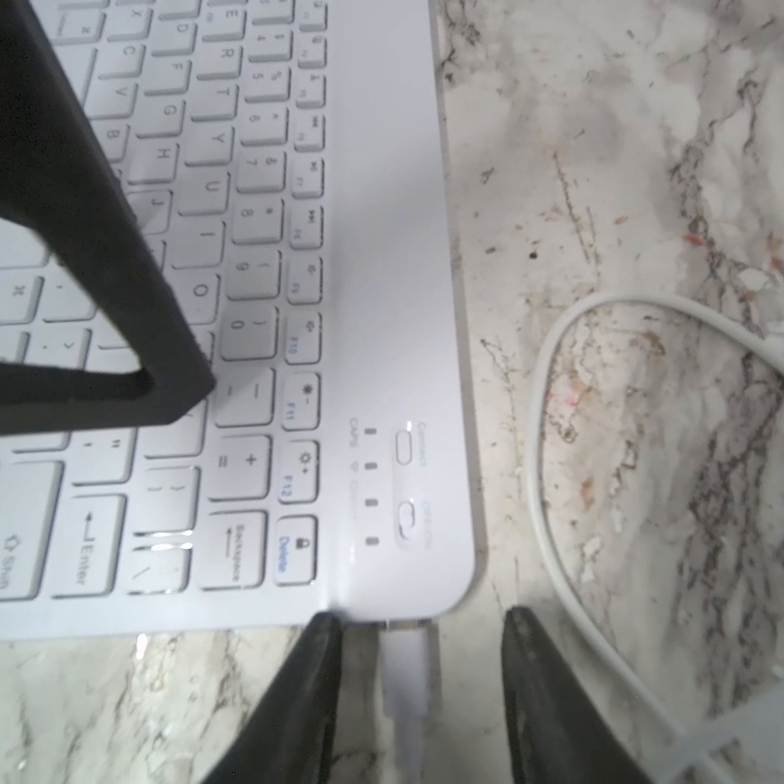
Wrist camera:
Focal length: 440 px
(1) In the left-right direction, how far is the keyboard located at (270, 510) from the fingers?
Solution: left 3.5 centimetres
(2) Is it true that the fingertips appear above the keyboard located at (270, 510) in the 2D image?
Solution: no
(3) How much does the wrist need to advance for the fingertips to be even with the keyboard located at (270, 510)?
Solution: 2.0 centimetres
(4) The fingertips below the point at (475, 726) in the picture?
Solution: no
